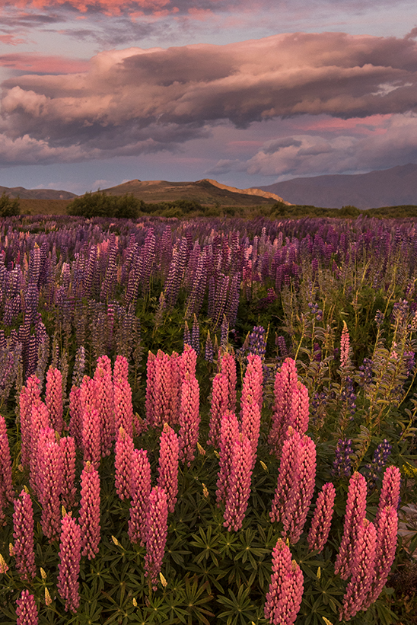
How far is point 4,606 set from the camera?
3431 millimetres

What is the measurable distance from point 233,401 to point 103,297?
6.10 m

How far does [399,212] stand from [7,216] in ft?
80.5

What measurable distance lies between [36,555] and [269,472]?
1.28m

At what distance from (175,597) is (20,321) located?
6.29 metres

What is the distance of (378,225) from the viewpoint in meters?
18.5

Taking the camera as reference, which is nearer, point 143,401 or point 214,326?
point 143,401

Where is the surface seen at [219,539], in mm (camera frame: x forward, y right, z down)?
(3352, 54, 1103)

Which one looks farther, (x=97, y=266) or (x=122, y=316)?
(x=97, y=266)

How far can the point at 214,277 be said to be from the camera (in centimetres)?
1019

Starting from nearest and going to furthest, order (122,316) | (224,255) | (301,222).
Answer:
(122,316) < (224,255) < (301,222)

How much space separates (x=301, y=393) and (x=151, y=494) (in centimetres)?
103

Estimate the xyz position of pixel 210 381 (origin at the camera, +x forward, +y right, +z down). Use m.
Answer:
(6.92, 0.02, 0.69)

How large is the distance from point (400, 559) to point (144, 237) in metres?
9.80

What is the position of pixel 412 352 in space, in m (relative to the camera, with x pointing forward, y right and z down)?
(5.16, 1.57, 0.30)

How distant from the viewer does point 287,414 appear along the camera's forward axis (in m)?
3.87

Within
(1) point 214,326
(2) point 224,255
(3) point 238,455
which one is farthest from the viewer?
(2) point 224,255

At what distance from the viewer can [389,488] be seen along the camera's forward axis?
340cm

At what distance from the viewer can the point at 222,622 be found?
3.38 m

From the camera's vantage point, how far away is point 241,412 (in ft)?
12.9

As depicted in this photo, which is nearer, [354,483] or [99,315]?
[354,483]

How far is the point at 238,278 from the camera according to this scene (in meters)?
10.7

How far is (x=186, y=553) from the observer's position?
11.0ft
